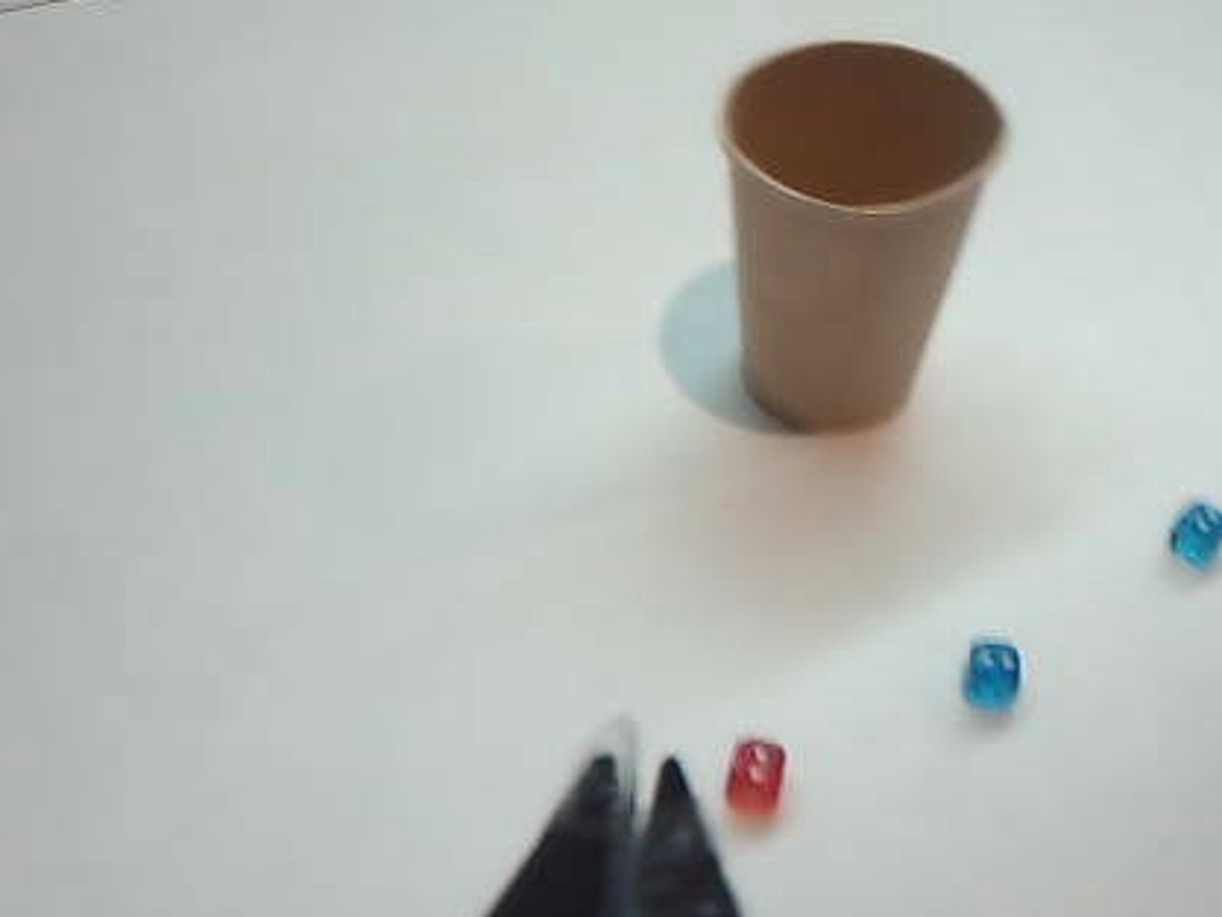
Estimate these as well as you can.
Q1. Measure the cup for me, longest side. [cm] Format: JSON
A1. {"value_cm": 10.8}

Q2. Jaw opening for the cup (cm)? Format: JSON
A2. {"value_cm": 6.1}

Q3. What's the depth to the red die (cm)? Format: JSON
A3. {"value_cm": 28.7}

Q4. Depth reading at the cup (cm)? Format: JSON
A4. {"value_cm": 31.0}

